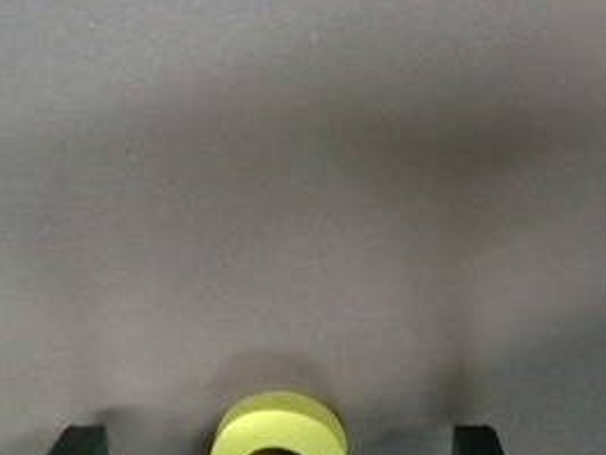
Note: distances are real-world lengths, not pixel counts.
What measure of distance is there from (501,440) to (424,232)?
0.140 ft

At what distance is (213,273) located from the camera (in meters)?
0.16

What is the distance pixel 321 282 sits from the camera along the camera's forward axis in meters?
0.16

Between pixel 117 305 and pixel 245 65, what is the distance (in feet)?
0.16

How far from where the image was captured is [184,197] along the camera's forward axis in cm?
15.2

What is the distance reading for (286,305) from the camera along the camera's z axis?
0.518 ft

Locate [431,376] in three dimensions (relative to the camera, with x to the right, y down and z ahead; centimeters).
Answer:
(2.3, 2.6, 16.2)

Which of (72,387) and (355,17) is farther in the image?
(72,387)

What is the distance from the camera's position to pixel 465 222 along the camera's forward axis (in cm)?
15.3

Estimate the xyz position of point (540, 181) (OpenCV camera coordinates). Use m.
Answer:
(0.041, -0.008, 0.151)

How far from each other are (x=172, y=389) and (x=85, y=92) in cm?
5.5

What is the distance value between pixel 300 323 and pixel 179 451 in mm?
33

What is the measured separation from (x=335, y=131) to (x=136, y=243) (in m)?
0.04

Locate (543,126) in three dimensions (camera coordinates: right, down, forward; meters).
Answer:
(0.041, -0.017, 0.148)

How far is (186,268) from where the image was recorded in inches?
6.15

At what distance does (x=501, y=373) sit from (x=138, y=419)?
6.6 cm

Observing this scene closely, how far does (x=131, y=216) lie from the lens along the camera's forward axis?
15.3 cm

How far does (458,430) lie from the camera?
6.11 inches

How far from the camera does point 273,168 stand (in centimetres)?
15.1
